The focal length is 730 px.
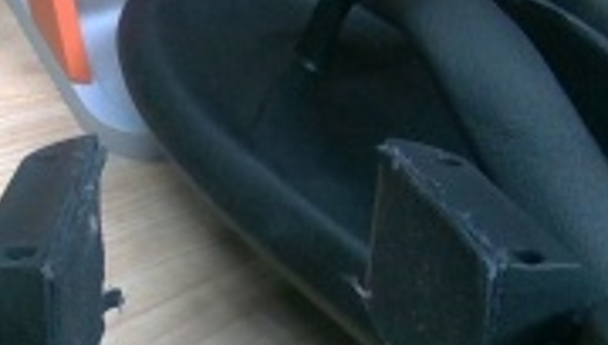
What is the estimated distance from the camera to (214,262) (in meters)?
0.217

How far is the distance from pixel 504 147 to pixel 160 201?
4.08 inches

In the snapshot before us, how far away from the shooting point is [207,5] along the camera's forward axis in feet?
0.795

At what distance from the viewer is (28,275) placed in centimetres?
7.0

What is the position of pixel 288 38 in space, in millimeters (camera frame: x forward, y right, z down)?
(245, -6, -44)

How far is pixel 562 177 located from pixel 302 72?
0.295 ft

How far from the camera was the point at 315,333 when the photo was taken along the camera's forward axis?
211 mm

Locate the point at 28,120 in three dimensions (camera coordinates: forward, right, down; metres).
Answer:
(0.234, -0.092, -0.018)

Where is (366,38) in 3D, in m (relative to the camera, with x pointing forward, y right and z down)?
(0.249, 0.019, -0.044)

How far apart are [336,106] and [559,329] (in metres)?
0.150

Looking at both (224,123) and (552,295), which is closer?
(552,295)

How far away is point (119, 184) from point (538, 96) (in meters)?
0.122

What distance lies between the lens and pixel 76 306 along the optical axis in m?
0.082

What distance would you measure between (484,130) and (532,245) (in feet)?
0.324

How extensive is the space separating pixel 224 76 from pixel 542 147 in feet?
0.299

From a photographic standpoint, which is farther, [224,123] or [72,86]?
[72,86]

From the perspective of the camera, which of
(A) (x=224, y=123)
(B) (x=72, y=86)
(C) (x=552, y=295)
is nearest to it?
(C) (x=552, y=295)

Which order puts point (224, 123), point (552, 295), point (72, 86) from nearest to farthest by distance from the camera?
point (552, 295) → point (224, 123) → point (72, 86)

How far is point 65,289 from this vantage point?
77mm

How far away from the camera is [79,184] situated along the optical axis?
9.0 centimetres

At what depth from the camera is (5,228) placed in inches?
3.05

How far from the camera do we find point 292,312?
213 mm
